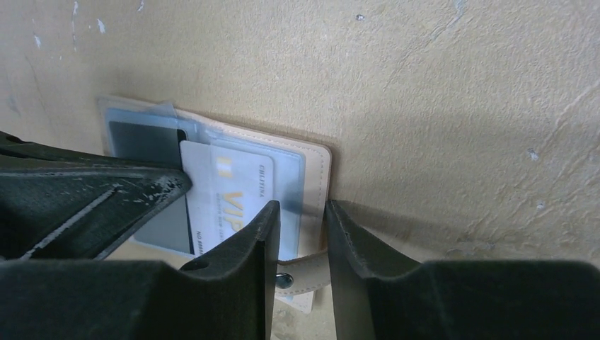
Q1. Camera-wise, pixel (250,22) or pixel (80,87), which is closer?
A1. Pixel (250,22).

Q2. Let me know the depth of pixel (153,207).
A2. About 6.4 inches.

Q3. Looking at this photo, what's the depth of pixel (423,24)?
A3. About 4.1 inches.

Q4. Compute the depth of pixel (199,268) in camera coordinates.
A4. About 2.8 inches.

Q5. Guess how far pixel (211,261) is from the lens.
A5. About 3.0 inches.

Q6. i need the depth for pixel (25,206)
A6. About 5.4 inches.

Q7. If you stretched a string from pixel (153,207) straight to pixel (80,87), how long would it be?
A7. About 4.3 inches.

